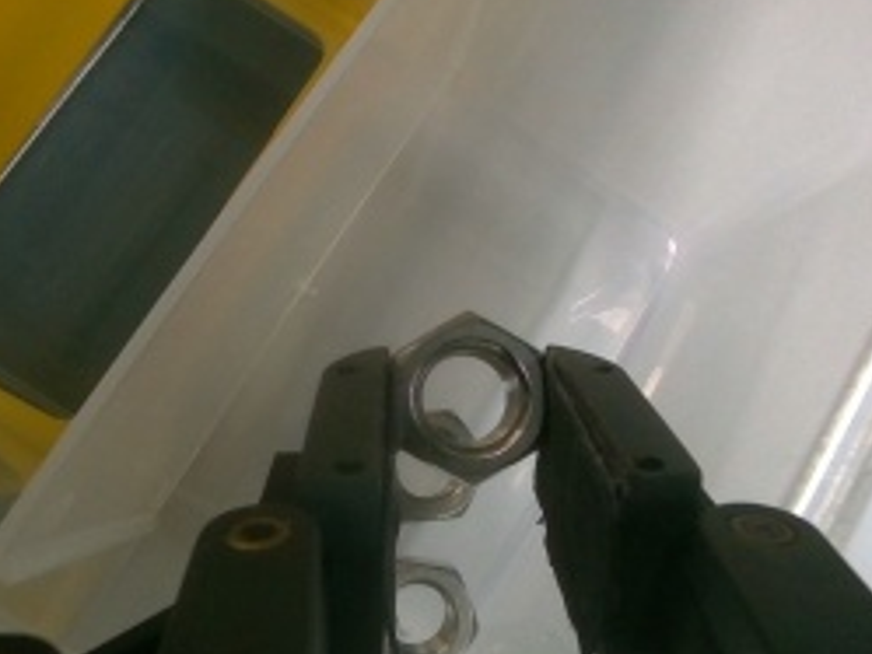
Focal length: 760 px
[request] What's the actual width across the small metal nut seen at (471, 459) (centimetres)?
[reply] 1.7 centimetres.
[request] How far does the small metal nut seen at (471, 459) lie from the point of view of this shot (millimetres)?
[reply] 91 millimetres.
